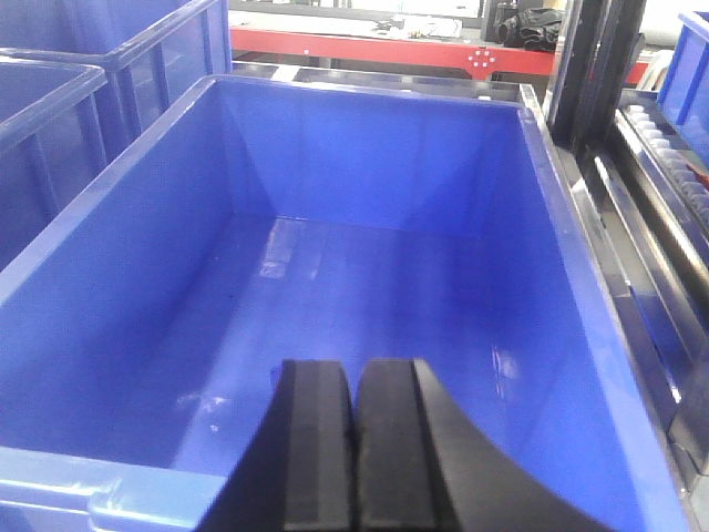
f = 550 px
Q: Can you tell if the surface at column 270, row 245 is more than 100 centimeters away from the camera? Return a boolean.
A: false
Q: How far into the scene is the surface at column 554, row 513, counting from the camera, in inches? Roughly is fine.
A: about 3 inches
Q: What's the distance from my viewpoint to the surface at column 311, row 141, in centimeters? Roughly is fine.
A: about 61 centimeters
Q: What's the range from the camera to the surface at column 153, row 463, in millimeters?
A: about 403 millimeters
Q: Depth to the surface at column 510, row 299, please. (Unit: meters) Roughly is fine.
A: about 0.48 meters
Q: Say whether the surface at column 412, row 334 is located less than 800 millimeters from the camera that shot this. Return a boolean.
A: true
